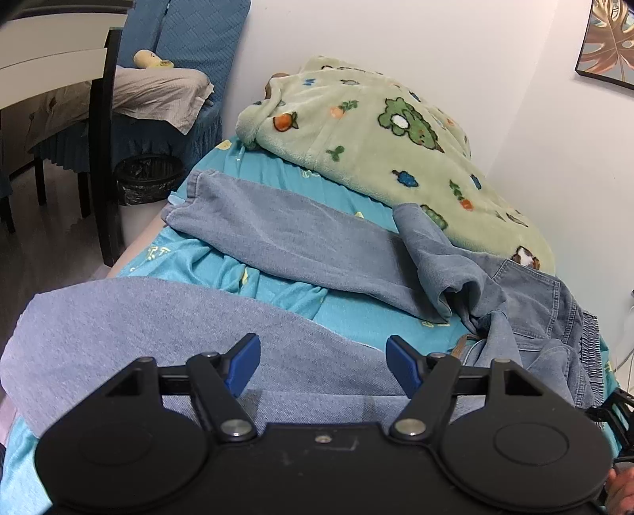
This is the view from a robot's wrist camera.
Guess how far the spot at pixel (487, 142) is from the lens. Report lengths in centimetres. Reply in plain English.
The depth of the spot at pixel (487, 142) is 110.4 cm.

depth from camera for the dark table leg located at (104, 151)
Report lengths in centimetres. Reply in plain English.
The camera sees the dark table leg located at (104, 151) at a depth of 50.8 cm.

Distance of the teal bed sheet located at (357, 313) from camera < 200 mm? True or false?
False.

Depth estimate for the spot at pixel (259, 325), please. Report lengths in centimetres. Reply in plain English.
The z-distance from the camera to the spot at pixel (259, 325) is 22.9 cm.

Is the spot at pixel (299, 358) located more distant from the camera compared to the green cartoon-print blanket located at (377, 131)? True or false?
False.

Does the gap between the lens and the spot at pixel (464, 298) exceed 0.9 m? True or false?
False.

